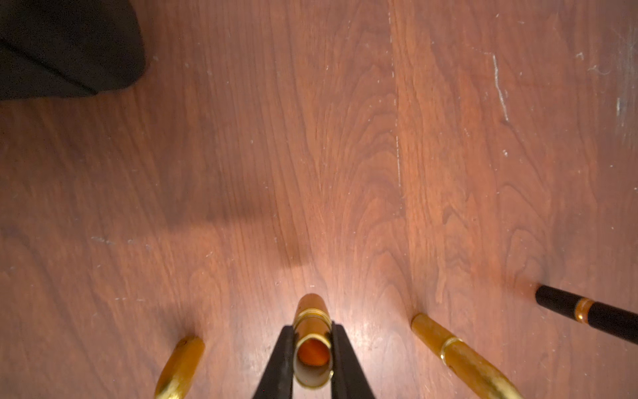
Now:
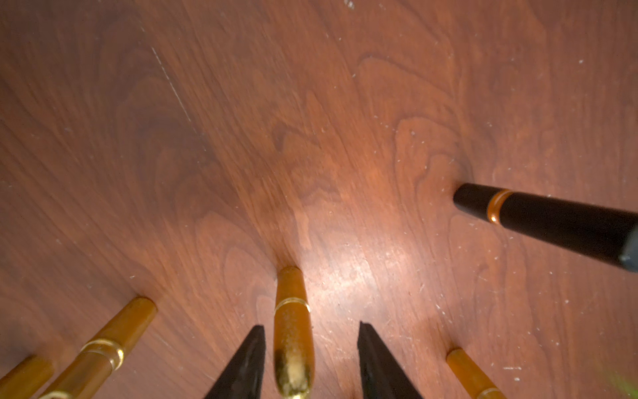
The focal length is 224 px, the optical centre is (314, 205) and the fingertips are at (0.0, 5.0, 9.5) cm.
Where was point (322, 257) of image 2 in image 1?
[446, 313]
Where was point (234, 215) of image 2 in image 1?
[400, 260]
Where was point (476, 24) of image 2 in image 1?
[564, 188]
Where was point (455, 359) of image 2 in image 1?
out of view
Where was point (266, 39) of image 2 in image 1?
[458, 155]
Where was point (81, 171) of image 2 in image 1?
[318, 194]
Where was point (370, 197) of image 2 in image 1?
[487, 275]
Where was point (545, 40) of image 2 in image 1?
[596, 209]
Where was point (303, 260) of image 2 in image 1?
[433, 311]
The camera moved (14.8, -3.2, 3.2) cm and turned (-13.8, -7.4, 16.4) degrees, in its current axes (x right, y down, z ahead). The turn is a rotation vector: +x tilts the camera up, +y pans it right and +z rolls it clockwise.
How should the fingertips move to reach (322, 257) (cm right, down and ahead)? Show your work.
Match in image 1: (446, 313)
Lens distortion: small
With the camera's turn undone = (446, 313) rotated by (13.8, 7.4, -16.4) degrees = (497, 214)
Parallax in x = 497 - 322 = 175 px
Pixels from centre = 497 - 314 = 183 px
Depth = (focal length * move right - pixels from centre * move ahead) / parallax = (224 * 14.8 - 183 * 3.2) / 175 = (3315.2 - 585.6) / 175 = 2729.6 / 175 = 15.6 cm
Right of the camera ≈ 0.6 cm
Down from the camera ≈ 3.4 cm
Offset = (right, down, depth) - fingertips = (0.6, 3.4, 15.6) - (0.0, 5.0, 9.5) = (0.6, -1.6, 6.1) cm
Is that point where the fingertips would close? no
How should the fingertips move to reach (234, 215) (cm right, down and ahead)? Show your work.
Match in image 1: (400, 260)
Lens distortion: small
With the camera's turn undone = (400, 260) rotated by (13.8, 7.4, -16.4) degrees = (438, 176)
Parallax in x = 438 - 234 = 204 px
Pixels from centre = 438 - 314 = 124 px
Depth = (focal length * move right - pixels from centre * move ahead) / parallax = (224 * 14.8 - 124 * 3.2) / 204 = (3315.2 - 396.8) / 204 = 2918.4 / 204 = 14.3 cm
Right of the camera = (x - centre x) * depth / focal length = (234 - 314) * 14.3 / 224 = -5.1 cm
Down from the camera = (y - centre y) * depth / focal length = (215 - 205) * 14.3 / 224 = 0.6 cm
Offset = (right, down, depth) - fingertips = (-5.1, 0.6, 14.3) - (0.0, 5.0, 9.5) = (-5.1, -4.4, 4.8) cm
Is that point where the fingertips would close? no
